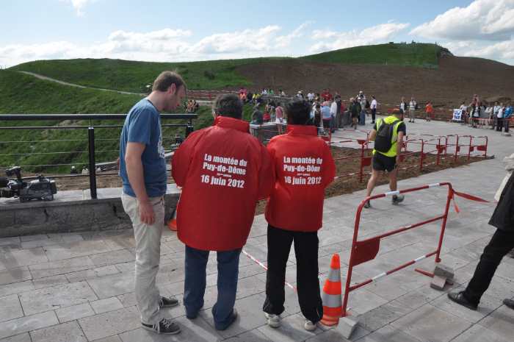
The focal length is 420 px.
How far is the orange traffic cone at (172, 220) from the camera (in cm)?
585.9
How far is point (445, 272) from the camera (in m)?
4.508
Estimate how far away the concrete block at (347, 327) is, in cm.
345.7
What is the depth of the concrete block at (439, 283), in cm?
446.7
